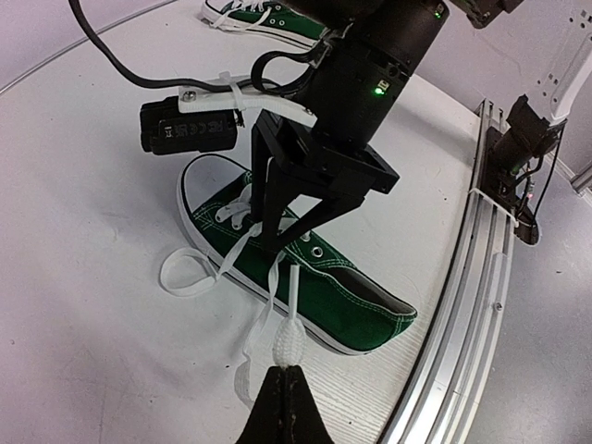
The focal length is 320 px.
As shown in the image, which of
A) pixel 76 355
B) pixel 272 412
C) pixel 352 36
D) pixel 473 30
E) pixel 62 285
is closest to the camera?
pixel 272 412

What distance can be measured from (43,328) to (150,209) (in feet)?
0.547

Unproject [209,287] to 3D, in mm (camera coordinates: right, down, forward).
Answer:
(-73, 66, 282)

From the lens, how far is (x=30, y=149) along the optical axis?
0.311 metres

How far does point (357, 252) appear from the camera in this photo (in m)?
0.334

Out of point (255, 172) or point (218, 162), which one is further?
point (218, 162)

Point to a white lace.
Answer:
(286, 340)

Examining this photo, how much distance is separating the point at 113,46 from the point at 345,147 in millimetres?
508

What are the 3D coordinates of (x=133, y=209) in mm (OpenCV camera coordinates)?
(-162, -7, 304)

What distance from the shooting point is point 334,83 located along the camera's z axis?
0.545 ft

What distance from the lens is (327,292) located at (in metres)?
0.254

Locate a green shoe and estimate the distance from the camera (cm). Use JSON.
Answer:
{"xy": [347, 298], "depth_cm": 25.0}

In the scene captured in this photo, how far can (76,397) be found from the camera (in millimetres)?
200

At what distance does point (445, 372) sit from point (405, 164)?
28.1cm

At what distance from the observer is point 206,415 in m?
0.223

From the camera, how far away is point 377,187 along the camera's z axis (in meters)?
0.185

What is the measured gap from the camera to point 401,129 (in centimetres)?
46.5

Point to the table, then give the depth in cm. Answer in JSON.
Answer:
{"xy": [82, 305], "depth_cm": 24.3}

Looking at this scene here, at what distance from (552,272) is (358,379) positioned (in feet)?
1.222

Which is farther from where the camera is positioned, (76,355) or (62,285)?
(62,285)
